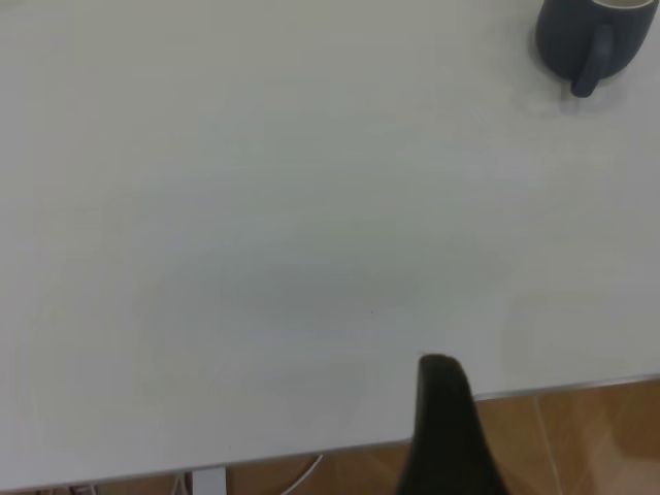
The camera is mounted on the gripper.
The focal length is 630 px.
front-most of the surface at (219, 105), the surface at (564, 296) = the surface at (564, 296)
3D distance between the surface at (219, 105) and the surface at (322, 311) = 21 cm
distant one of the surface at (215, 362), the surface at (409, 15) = the surface at (409, 15)
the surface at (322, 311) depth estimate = 47 cm
